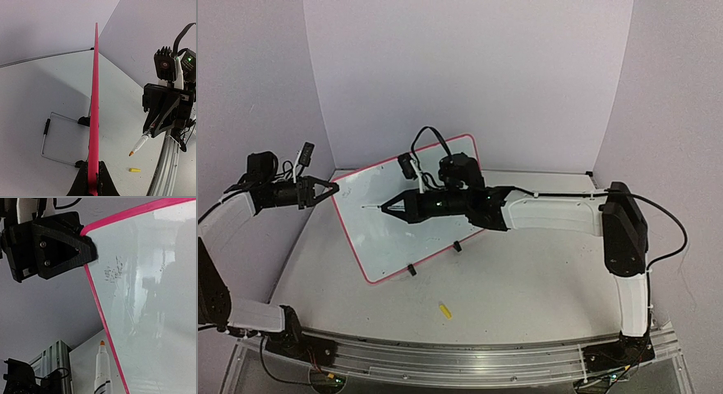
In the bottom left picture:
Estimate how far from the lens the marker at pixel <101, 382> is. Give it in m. 0.104 metres
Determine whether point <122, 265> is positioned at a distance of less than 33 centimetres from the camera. yes
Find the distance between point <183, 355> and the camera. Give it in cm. 14.3 centimetres
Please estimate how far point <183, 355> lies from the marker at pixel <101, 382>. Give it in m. 0.076 metres
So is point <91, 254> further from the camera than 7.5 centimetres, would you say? yes
